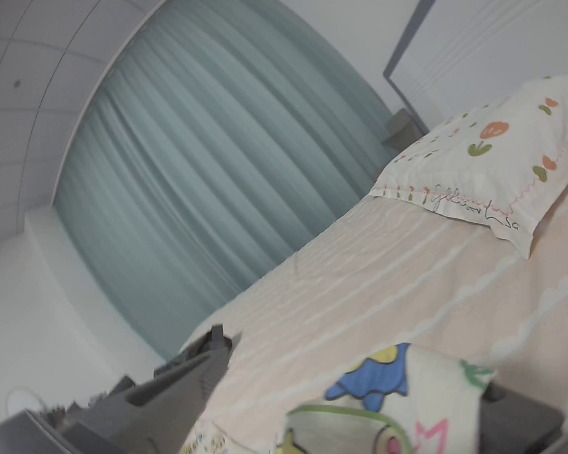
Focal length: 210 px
**Question:** Depth estimate for the point at (x=384, y=174), please.
A) 1.310 meters
B) 0.349 meters
C) 2.536 meters
D) 0.677 meters
**Answer:** D) 0.677 meters

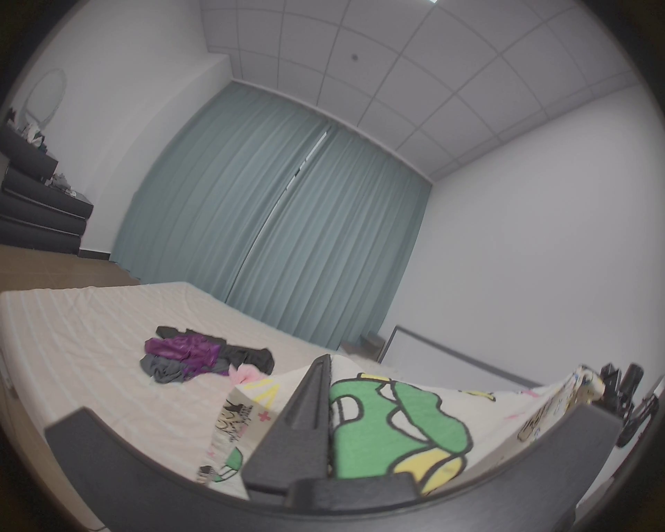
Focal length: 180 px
**Question:** Depth estimate for the point at (x=328, y=275), please.
A) 0.861 meters
B) 0.397 meters
C) 1.865 meters
**Answer:** C) 1.865 meters

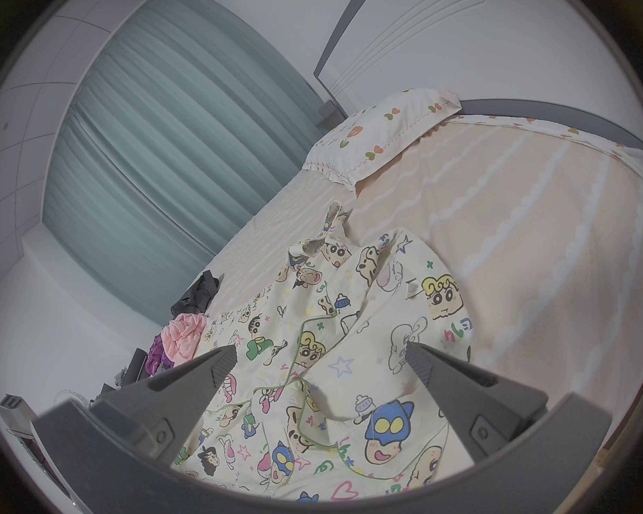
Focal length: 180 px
**Question:** Depth estimate for the point at (x=249, y=371), please.
A) 0.132 meters
B) 0.433 meters
C) 0.073 meters
D) 0.239 meters
**Answer:** D) 0.239 meters

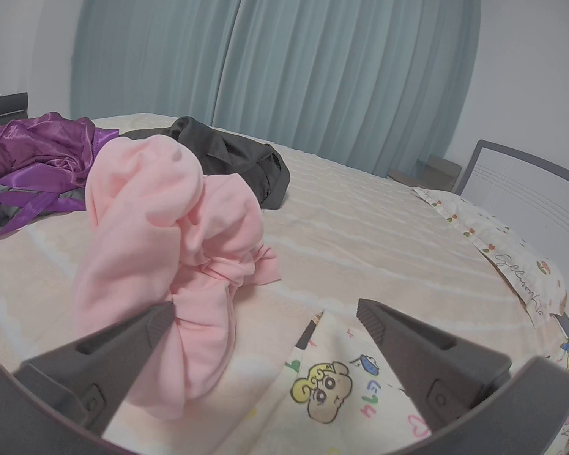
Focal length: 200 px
**Question:** Depth estimate for the point at (x=313, y=309), please.
A) 0.313 meters
B) 0.179 meters
C) 0.102 meters
**Answer:** B) 0.179 meters

